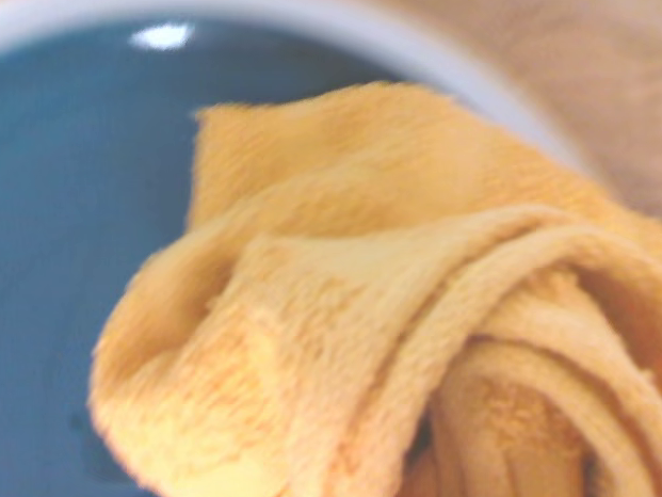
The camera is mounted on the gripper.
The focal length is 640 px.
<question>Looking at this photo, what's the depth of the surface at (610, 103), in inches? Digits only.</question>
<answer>8.2</answer>
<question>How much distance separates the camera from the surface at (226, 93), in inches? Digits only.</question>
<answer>7.1</answer>
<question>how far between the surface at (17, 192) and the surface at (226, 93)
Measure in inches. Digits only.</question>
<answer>2.4</answer>
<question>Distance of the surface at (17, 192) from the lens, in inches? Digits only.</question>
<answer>6.8</answer>
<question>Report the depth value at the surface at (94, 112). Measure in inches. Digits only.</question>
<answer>6.9</answer>
